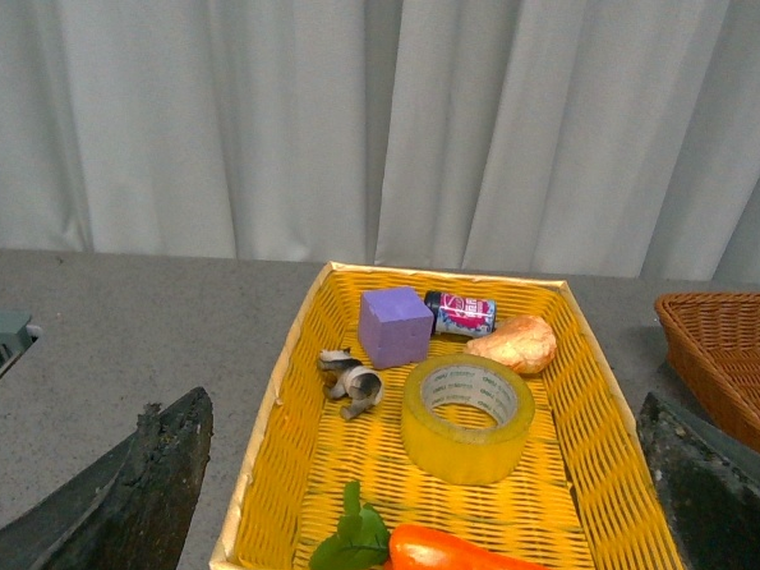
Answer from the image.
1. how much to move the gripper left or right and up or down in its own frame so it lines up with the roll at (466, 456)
Move the gripper 0.06 meters right and 0.22 meters down.
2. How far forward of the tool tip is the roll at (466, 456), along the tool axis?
Approx. 0.20 meters.
